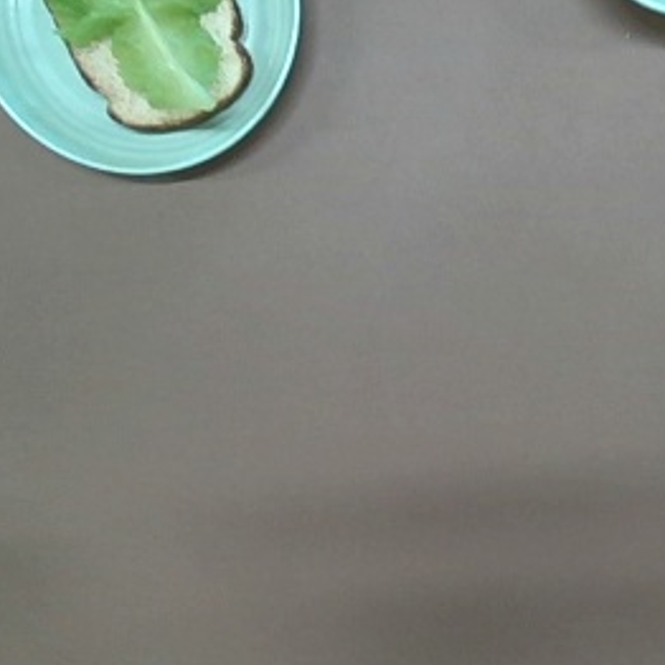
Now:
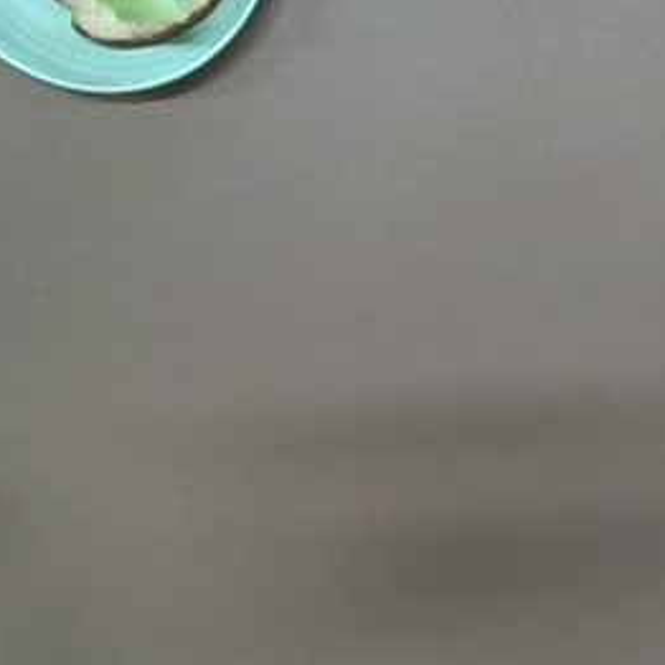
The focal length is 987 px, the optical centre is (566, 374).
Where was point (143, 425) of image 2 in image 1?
[159, 488]
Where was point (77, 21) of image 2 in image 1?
[112, 109]
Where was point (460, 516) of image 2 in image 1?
[463, 578]
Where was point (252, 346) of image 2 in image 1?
[266, 412]
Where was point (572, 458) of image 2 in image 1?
[572, 521]
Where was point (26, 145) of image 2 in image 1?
[59, 223]
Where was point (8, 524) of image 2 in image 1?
[25, 584]
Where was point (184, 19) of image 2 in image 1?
[211, 107]
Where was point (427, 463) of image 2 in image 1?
[432, 526]
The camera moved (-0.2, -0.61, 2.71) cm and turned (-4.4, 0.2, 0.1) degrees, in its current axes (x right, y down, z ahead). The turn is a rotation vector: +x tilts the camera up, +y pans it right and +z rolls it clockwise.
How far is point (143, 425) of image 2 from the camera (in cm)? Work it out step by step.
Match in image 1: (159, 488)
Lens distortion: small
With the camera's turn undone = (159, 488) rotated by (4.4, -0.2, -0.1) degrees = (158, 413)
Shift in x = 158 - 143 = 15 px
Pixels from centre = 158 - 566 = -408 px
Depth = (focal length * move right - pixels from centre * move ahead) / shift = (987 * (-0.2) - (-408) * 2.71) / 15 = (-197.4 - (-1105.68)) / 15 = 908.28 / 15 = 60.6 cm
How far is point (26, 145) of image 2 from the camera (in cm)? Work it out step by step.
Match in image 1: (59, 223)
Lens distortion: small
With the camera's turn undone = (59, 223) rotated by (4.4, -0.2, -0.1) degrees = (47, 145)
Shift in x = 47 - 26 = 21 px
Pixels from centre = 47 - 566 = -519 px
Depth = (focal length * move right - pixels from centre * move ahead) / shift = (987 * (-0.2) - (-519) * 2.71) / 21 = (-197.4 - (-1406.49)) / 21 = 1209.09 / 21 = 57.6 cm
